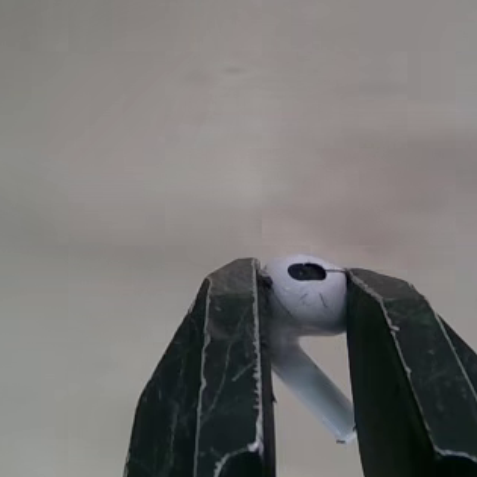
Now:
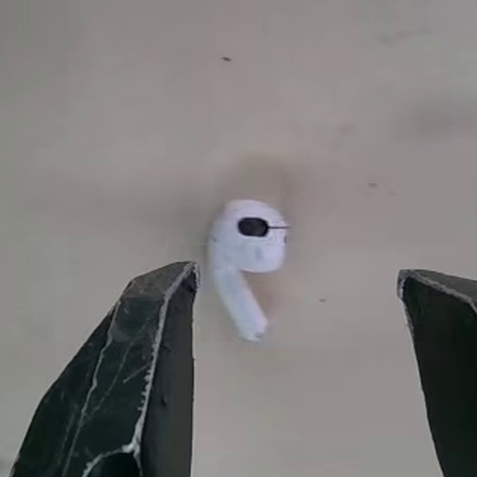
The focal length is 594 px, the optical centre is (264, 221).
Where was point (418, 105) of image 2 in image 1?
[401, 171]
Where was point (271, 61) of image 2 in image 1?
[251, 93]
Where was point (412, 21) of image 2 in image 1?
[410, 81]
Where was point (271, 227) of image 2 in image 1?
moved
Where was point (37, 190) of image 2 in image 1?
out of view
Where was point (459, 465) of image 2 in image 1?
on the gripper
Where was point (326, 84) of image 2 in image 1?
[305, 128]
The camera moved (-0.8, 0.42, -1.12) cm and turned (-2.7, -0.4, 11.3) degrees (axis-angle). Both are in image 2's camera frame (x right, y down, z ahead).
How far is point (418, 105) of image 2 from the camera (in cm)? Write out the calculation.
Same point in image 1: (401, 171)
Lens distortion: small
Corrected for the turn = (401, 171) rotated by (2.7, 0.4, -11.3) degrees = (391, 116)
Shift in x = 391 − 418 = -27 px
Pixels from centre = 391 − 264 = 127 px
Depth = (focal length × move right − pixels from centre × move ahead) ÷ shift = (594 × (-0.8) − 127 × (-1.12)) ÷ (-27) = (-475.2 − (-142.24)) ÷ (-27) = -332.96 ÷ (-27) = 12.3 cm
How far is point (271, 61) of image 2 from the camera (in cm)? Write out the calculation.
Same point in image 1: (251, 93)
Lens distortion: small
Corrected for the turn = (251, 93) rotated by (2.7, 0.4, -11.3) degrees = (227, 68)
Shift in x = 227 − 271 = -44 px
Pixels from centre = 227 − 264 = -37 px
Depth = (focal length × move right − pixels from centre × move ahead) ÷ shift = (594 × (-0.8) − (-37) × (-1.12)) ÷ (-44) = (-475.2 − 41.44) ÷ (-44) = -516.64 ÷ (-44) = 11.7 cm
